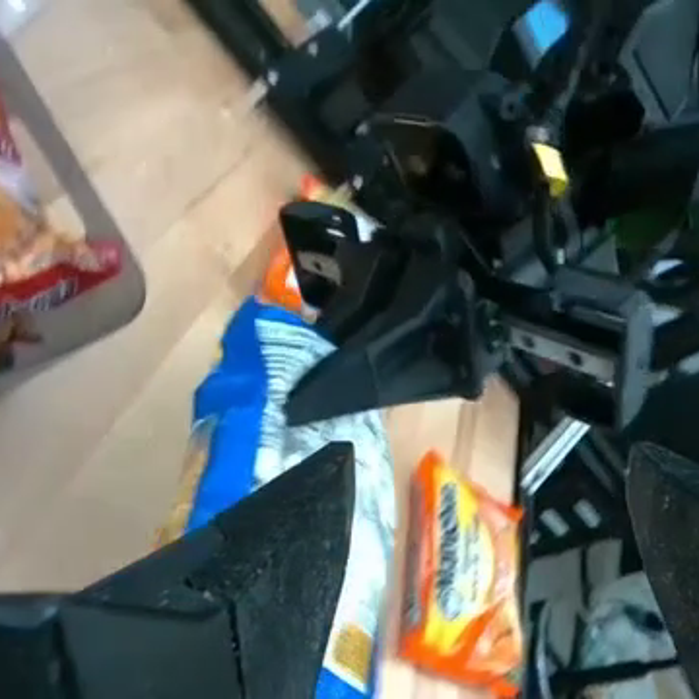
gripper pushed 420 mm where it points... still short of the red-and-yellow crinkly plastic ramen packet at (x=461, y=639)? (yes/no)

No

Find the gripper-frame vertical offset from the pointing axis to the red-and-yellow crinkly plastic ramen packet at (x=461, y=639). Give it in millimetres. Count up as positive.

-256

